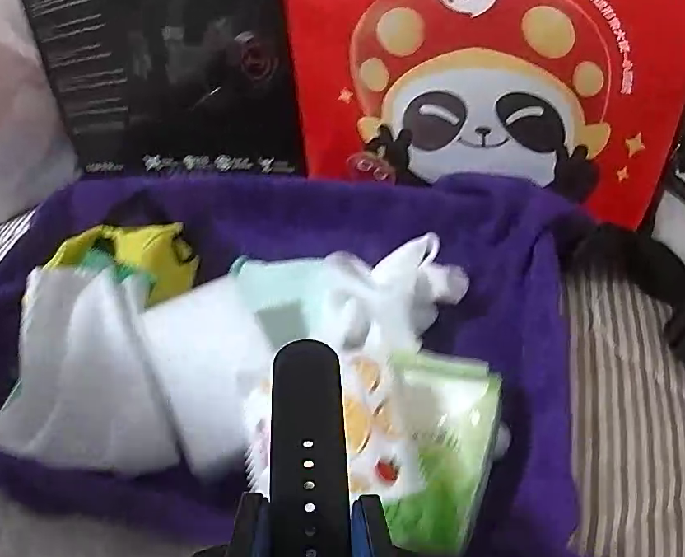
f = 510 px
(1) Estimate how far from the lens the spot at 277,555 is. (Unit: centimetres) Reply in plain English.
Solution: In this image, the depth of the spot at 277,555 is roughly 10.3 centimeters.
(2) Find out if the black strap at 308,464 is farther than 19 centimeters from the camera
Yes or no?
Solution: No
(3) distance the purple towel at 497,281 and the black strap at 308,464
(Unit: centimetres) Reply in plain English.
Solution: Measured in 3D, the distance from the purple towel at 497,281 to the black strap at 308,464 is 18.3 centimeters.
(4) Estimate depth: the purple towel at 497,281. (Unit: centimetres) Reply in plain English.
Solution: From the look of it, the purple towel at 497,281 is 27.1 centimeters from the camera.
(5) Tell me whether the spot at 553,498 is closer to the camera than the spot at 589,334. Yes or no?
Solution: Yes
